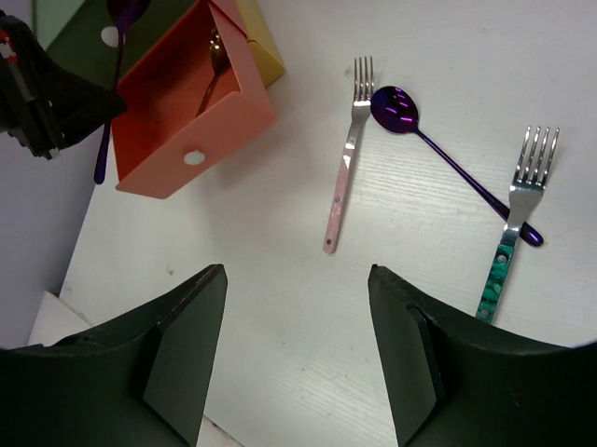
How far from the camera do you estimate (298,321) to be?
39.4cm

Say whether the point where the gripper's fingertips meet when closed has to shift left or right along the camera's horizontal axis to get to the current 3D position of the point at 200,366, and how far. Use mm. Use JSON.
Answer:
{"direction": "left", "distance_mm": 30}

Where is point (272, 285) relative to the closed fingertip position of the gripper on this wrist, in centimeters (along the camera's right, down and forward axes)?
(-2.6, 5.2, 27.3)

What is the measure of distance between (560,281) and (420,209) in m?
0.124

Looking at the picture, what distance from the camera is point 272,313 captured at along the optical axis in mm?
414

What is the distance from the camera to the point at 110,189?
0.659 m

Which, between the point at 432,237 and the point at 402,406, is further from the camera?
the point at 432,237

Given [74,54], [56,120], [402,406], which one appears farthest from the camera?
[74,54]

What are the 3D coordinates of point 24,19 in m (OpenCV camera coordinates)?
(-0.439, -0.329, 0.590)

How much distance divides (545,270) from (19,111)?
413 millimetres

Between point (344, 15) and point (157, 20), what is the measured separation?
22.1cm

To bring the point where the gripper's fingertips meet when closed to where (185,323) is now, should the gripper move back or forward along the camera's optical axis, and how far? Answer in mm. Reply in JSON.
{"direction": "back", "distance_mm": 50}

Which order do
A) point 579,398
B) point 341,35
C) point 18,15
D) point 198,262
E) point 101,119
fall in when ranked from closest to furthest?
point 579,398 → point 101,119 → point 341,35 → point 198,262 → point 18,15

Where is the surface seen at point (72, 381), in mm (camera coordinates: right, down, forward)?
(-32, 23, 51)

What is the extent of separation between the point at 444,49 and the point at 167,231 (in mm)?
428

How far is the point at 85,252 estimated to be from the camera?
0.662 meters

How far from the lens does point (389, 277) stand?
4.84 inches

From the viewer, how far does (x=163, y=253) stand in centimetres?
54.0

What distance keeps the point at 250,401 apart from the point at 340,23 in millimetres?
457

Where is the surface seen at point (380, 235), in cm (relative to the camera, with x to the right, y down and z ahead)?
(8.4, 1.3, 36.4)

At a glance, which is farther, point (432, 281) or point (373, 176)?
point (373, 176)

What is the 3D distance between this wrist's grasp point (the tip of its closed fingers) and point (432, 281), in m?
0.220

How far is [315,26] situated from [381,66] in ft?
0.409

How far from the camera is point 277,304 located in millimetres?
413

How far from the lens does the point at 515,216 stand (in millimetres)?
299

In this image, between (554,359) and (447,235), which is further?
(447,235)

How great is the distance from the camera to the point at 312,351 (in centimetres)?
37.8
